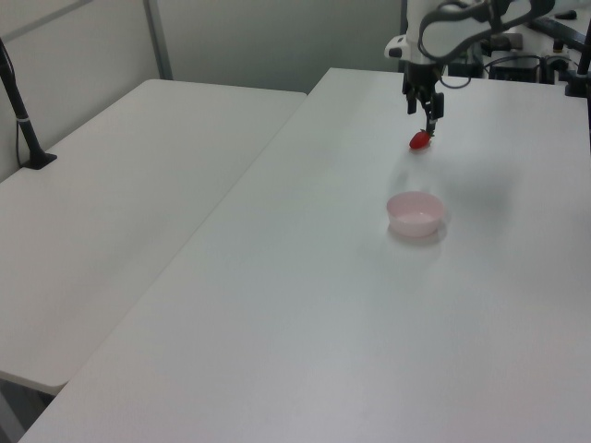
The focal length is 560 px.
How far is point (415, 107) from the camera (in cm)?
139.6
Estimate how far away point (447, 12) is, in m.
1.057
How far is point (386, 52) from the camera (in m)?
1.262
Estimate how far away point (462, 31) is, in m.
1.046
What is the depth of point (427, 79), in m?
1.259
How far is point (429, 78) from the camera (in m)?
1.259
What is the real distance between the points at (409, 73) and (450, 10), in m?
0.223
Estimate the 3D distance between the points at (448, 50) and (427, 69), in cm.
16.5
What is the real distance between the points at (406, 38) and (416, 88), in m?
0.131
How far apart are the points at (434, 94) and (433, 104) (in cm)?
2.3
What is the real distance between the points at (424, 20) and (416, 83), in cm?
19.5
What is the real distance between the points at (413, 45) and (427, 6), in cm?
9.0
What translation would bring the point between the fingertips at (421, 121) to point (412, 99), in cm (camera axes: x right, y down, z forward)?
-2.1, -5.5, 0.7
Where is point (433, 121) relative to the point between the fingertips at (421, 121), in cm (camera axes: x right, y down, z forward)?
1.5, 1.0, -5.7
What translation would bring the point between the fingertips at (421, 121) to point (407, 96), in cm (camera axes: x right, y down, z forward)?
-3.3, -6.1, 0.3
